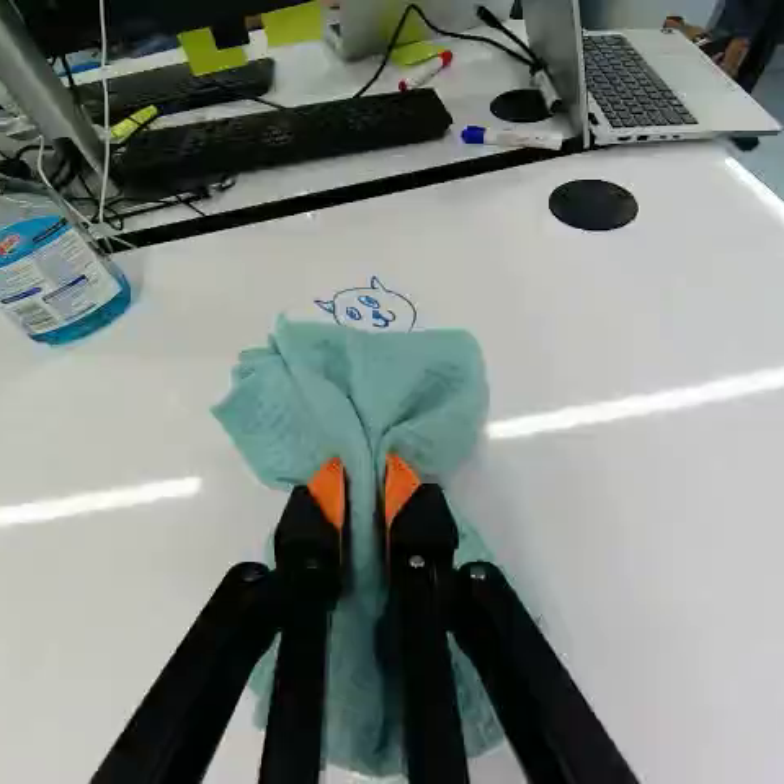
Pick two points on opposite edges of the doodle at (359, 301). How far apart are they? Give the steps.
Real size ≈ 10.0 cm
Endpoints: (316, 300), (413, 304)
Size in the image = √((413 - 316)² + (304 - 300)²) = 97 px
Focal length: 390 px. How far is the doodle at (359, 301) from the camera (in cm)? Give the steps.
Depth = focal length × real size / size in the image = 390 × 10.0 / 97 = 40.2 cm
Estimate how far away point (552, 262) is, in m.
0.392
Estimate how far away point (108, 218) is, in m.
0.496
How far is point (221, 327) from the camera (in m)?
0.398
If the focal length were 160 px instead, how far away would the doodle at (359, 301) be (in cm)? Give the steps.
Depth = focal length × real size / size in the image = 160 × 10.0 / 97 = 16.5 cm
